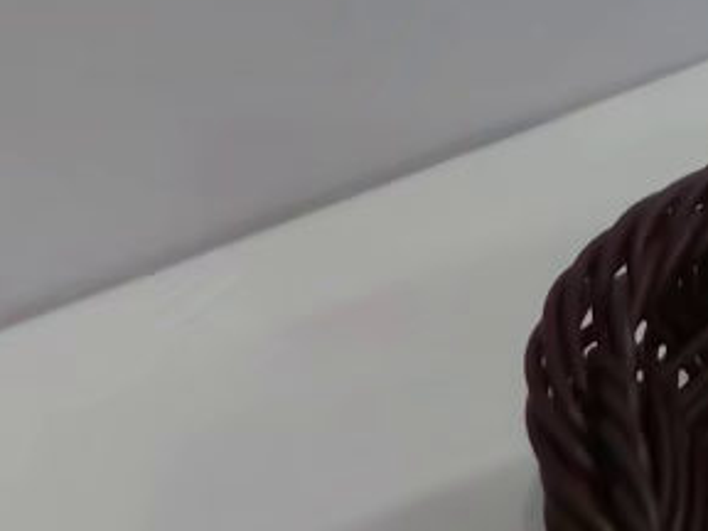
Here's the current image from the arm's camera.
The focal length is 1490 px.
Depth reading at pixel (291,45), in inches? Format: JSON
Answer:
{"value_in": 16.0}
distance pixel (60,473) and pixel (244,441)
In inches, please. Format: JSON
Answer:
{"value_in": 2.0}
How far away does pixel (222,254) sit from the point where this was shot, in inches? Format: JSON
Answer:
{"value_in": 17.5}
Need depth of pixel (510,190) from the camera. In inches, please. Format: JSON
Answer:
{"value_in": 17.1}
How far from the camera would you say pixel (372,473) is, in inches? Format: JSON
Answer:
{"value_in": 14.7}
What's the range from the camera to pixel (244,441), in inches? Format: JSON
Answer:
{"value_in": 15.4}
